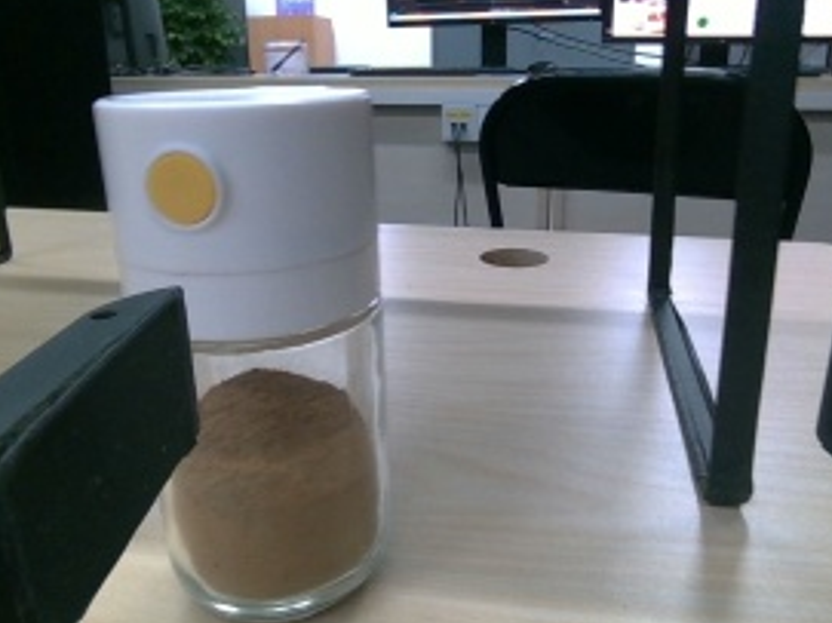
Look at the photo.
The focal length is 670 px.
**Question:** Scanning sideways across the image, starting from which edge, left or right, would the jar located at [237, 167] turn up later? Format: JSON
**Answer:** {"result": "right"}

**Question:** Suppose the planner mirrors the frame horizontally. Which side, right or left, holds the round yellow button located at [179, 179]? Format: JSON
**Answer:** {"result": "right"}

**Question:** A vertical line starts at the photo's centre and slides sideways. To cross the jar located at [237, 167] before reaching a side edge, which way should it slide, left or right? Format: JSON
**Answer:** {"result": "left"}

